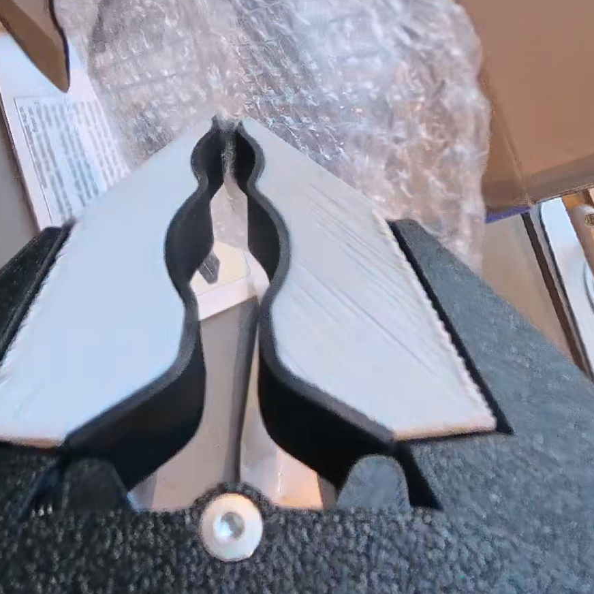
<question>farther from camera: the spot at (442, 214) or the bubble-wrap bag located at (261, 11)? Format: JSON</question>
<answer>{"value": "spot at (442, 214)"}</answer>
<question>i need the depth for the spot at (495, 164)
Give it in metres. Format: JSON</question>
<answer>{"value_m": 0.516}</answer>
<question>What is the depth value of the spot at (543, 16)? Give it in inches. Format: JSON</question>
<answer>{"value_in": 19.0}</answer>
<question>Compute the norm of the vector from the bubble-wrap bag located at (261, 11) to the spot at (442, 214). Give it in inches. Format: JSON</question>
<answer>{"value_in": 2.9}</answer>
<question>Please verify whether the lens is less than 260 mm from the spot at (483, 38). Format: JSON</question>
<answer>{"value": false}</answer>
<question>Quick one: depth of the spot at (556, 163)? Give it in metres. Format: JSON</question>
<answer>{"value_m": 0.499}</answer>
